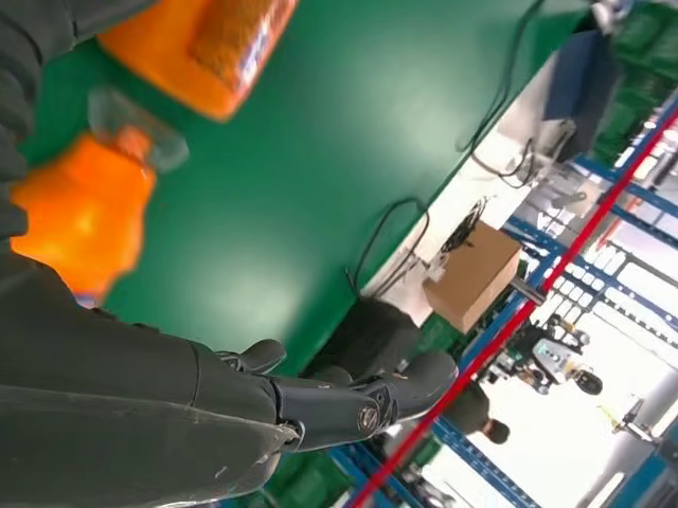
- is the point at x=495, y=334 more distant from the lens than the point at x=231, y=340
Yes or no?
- Yes
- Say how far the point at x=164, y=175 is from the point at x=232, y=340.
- 294 mm
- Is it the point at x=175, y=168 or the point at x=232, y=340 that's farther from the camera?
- The point at x=232, y=340
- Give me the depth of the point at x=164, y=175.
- 375 mm
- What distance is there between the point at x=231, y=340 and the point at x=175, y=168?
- 294 mm
